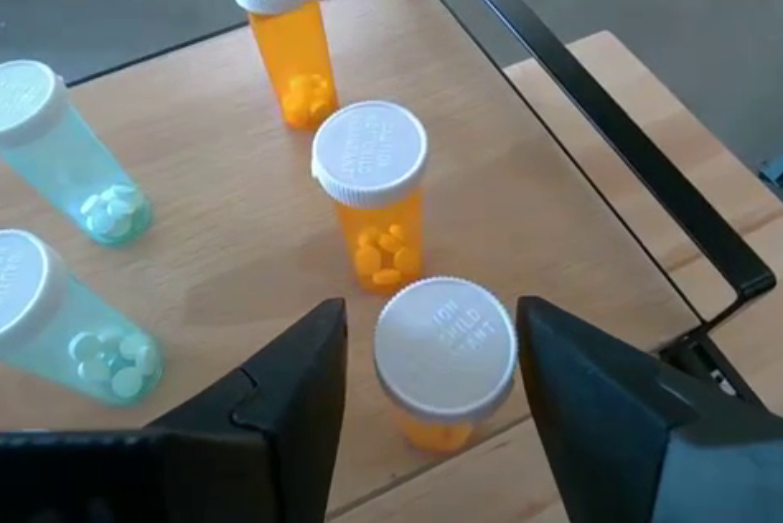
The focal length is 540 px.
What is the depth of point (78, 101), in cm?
22.3
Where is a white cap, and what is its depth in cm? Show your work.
Position in the image: (447, 347)
Opposite edges: (445, 277), (445, 421)
Span in pixels = 421 - 277 = 144 px
Actual span ≈ 2.6 cm
Distance from the camera = focal length × actual span / span in pixels = 540 × 2.6 / 144 = 9.8 cm
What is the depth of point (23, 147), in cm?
14.0
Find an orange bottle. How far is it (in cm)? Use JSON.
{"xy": [370, 141], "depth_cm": 12.7}
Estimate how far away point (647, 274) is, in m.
0.17
